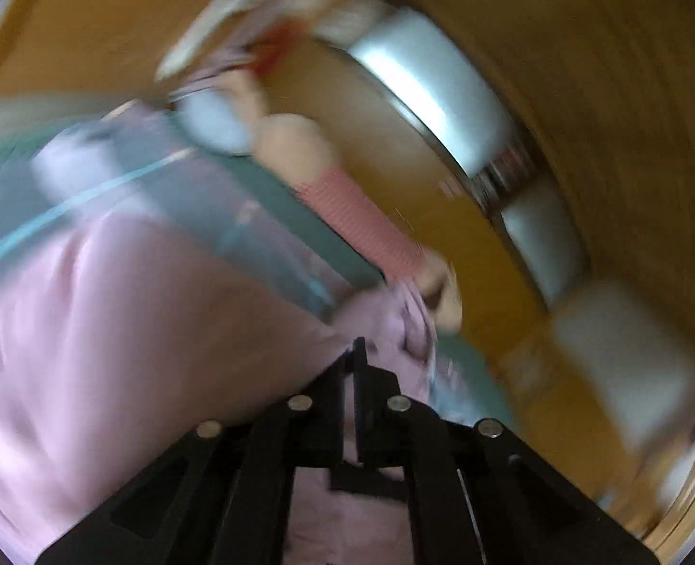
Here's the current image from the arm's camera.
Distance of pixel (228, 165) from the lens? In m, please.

0.64 meters

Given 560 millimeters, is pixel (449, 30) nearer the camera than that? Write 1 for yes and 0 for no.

0

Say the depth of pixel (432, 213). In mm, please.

1178 millimeters

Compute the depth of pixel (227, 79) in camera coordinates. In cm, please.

61 centimeters

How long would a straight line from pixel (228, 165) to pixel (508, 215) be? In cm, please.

120 centimeters

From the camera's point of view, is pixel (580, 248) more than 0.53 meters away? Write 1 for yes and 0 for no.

1

